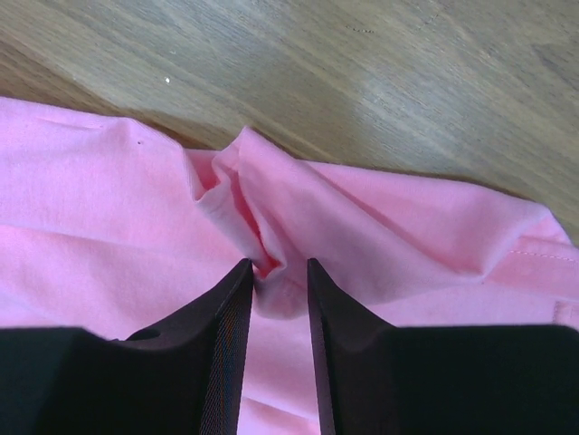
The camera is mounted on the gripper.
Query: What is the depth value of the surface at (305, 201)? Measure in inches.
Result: About 5.8 in
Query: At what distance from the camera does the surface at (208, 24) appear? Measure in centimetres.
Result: About 13.4 cm
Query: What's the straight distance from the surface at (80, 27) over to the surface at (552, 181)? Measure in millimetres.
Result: About 199 mm
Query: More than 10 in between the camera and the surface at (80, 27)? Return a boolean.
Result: False
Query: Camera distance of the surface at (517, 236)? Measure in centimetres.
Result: About 14.6 cm
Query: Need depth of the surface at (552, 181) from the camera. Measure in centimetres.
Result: About 14.6 cm
